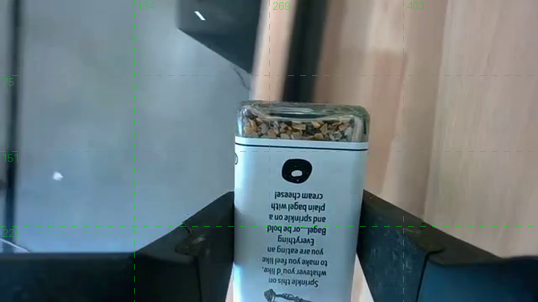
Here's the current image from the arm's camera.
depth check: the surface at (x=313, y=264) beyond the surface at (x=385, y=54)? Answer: no
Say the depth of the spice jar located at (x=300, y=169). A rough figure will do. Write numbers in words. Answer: eight centimetres
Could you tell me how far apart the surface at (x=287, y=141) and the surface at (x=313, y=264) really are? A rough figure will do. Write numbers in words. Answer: four centimetres
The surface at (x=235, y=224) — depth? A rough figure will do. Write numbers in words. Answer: eight centimetres
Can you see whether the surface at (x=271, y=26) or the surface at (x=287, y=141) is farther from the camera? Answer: the surface at (x=271, y=26)
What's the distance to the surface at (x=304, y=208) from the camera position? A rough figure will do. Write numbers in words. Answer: eight centimetres
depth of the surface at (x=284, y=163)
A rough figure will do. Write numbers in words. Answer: eight centimetres
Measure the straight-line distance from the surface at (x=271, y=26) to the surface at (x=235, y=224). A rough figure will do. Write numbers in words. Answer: fifteen centimetres
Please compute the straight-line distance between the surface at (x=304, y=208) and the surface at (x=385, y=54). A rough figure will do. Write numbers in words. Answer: thirteen centimetres
